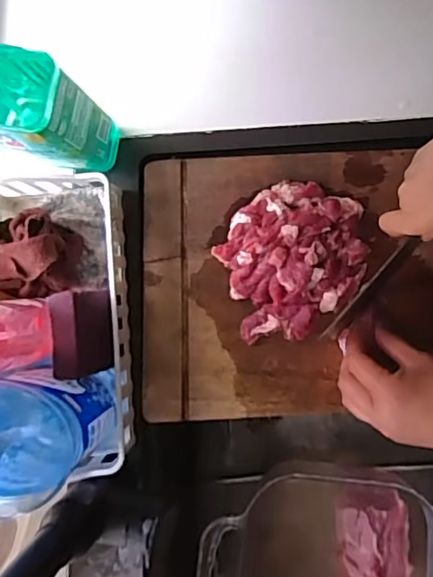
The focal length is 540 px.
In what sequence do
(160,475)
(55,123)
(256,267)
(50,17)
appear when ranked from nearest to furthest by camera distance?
(55,123), (256,267), (50,17), (160,475)

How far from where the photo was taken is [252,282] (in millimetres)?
546

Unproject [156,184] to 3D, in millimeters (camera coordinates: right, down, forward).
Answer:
(-62, -111, 572)

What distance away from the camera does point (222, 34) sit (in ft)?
2.18

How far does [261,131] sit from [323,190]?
0.10 meters

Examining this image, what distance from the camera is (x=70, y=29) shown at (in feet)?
2.42

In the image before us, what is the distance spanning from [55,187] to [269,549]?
1.793 ft

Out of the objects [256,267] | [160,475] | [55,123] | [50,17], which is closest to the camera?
[55,123]

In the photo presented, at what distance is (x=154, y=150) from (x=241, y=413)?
28.2cm

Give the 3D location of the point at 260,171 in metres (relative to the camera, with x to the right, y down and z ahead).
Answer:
(0.047, -0.124, 0.563)

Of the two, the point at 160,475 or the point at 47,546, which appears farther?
the point at 160,475

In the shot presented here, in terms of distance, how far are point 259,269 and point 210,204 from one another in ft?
0.30

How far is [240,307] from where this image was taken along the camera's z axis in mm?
568

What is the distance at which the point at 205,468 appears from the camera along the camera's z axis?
0.84 meters

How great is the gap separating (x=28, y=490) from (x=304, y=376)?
25.2 centimetres

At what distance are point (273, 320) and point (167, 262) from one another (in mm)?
125

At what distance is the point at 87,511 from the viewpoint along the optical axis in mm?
482

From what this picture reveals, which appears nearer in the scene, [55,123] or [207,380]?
[55,123]

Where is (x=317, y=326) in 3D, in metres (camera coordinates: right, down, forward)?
(0.104, 0.035, 0.558)

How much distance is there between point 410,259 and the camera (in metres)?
0.55

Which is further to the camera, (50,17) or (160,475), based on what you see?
(160,475)

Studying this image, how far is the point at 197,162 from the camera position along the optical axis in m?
0.57

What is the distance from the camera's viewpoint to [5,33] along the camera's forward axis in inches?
28.21
